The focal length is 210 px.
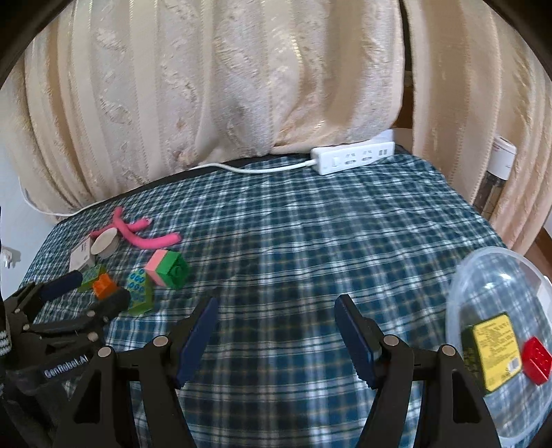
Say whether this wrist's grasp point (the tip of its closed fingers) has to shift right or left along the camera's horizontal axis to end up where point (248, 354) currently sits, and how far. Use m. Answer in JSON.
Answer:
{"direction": "left", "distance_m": 0.026}

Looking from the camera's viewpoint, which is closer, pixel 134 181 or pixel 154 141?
pixel 154 141

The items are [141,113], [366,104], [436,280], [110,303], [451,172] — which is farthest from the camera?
[451,172]

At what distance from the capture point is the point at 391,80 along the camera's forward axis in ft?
0.78

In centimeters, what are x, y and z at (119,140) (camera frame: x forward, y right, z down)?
(35.8, -37.9, -24.5)

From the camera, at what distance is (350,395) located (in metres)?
0.12

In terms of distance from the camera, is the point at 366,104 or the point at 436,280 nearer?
the point at 436,280

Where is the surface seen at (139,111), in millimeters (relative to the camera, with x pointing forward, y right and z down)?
(331, -307, -291)

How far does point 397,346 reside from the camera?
66 mm

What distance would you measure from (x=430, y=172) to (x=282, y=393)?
0.45m

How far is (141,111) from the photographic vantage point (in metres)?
0.33

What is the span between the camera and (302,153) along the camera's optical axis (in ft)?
1.30

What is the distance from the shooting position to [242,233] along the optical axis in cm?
27.4

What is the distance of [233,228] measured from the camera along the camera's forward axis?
0.934ft

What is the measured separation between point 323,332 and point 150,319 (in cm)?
18.1

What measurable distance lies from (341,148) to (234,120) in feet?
0.66

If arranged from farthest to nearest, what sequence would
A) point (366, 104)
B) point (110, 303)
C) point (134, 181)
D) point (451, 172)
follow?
point (134, 181) → point (451, 172) → point (366, 104) → point (110, 303)

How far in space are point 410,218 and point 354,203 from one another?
85 mm

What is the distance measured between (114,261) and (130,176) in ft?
0.97

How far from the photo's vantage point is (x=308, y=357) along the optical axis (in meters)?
0.15

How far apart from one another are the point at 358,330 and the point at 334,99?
0.41 m

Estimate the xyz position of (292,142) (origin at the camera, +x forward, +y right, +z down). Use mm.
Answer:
(396, 29, -202)

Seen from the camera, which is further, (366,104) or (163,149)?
(163,149)

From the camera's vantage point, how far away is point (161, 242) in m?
0.27

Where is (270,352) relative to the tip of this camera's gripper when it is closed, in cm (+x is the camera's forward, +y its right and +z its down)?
(3.2, -0.7, 5.6)

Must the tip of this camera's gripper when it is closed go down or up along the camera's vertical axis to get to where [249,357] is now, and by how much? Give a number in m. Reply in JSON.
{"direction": "down", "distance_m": 0.061}

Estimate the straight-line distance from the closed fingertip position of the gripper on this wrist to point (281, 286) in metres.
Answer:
0.08
